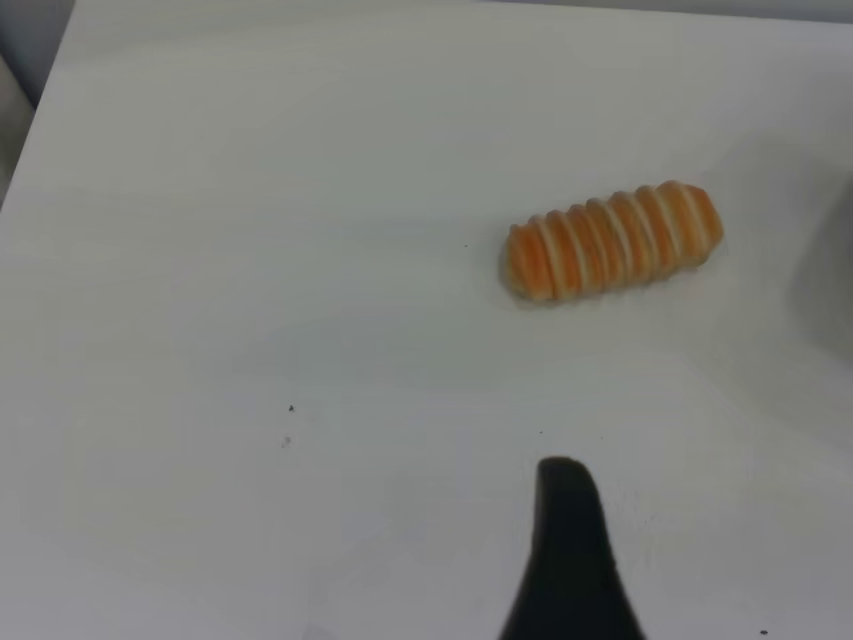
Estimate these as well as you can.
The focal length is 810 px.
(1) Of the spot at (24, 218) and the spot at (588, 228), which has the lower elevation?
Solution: spot at (24, 218)
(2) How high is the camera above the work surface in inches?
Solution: 18.6
